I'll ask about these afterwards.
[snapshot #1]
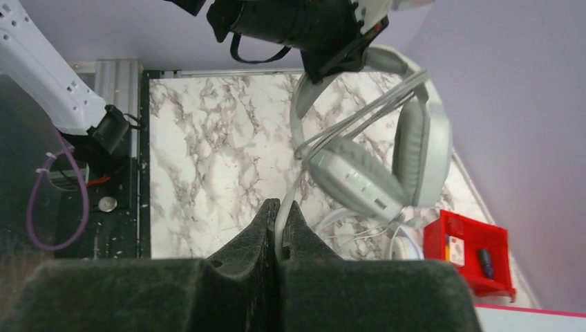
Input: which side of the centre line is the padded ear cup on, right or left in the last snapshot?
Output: right
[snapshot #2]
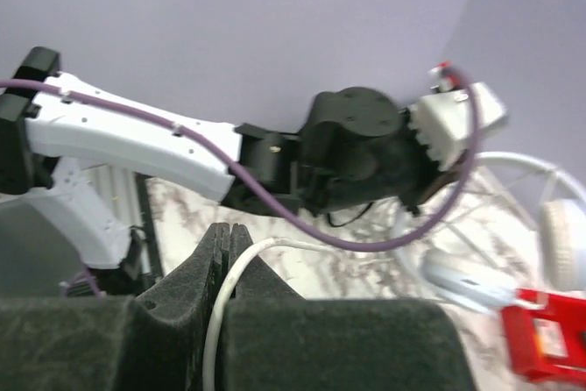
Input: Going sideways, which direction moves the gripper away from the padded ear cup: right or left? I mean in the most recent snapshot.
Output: left
